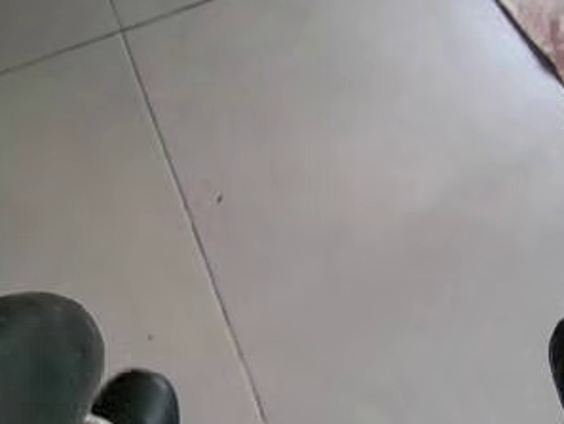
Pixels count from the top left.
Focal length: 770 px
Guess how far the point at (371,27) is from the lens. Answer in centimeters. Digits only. 68.4
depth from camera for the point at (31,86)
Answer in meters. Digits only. 0.657
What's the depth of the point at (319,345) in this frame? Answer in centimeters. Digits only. 65.1
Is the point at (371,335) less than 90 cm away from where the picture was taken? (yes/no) Yes.
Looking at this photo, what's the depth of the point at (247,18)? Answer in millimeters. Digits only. 676
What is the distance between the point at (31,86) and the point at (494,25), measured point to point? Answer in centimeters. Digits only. 40.9
